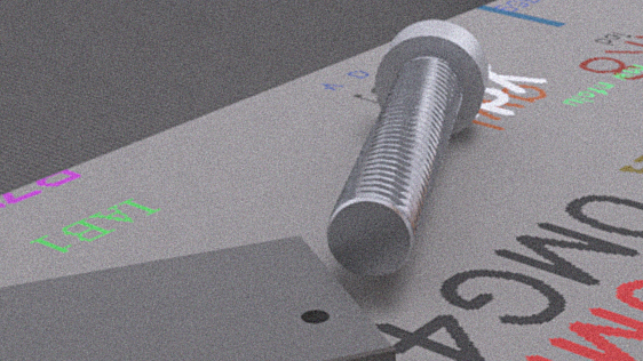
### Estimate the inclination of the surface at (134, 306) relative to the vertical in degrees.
Roughly 90°.

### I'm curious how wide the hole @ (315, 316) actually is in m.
Roughly 0.005 m.

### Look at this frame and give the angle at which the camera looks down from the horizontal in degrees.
Roughly 23°.

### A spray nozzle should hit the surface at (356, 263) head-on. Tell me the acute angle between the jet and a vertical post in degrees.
Roughly 90°.

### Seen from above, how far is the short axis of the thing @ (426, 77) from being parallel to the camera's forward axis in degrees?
Roughly 78°.

